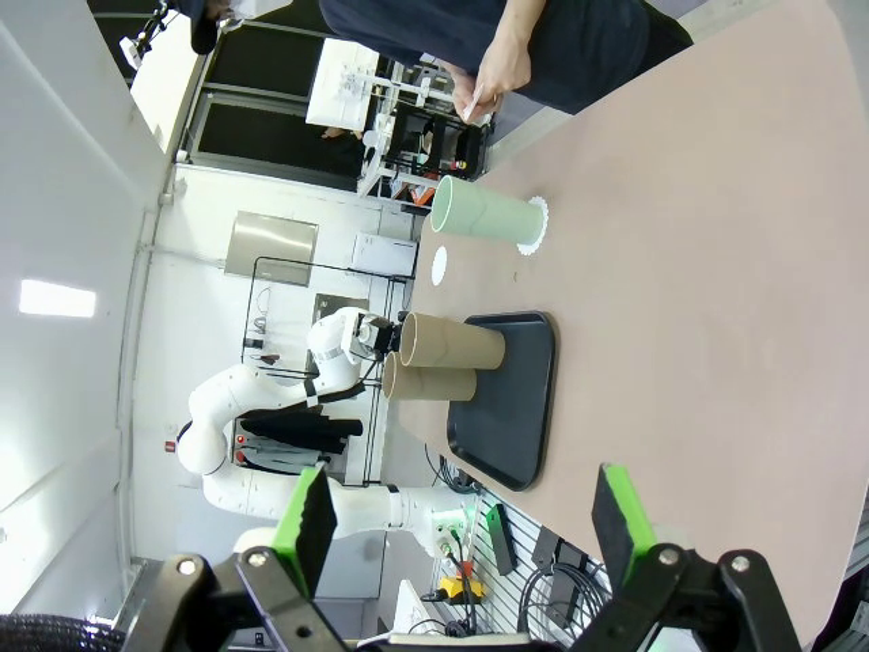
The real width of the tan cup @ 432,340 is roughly 7.3 centimeters.
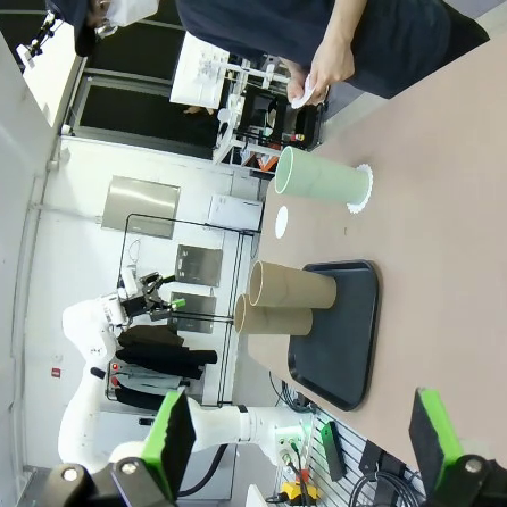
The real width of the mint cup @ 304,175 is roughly 7.1 centimeters.
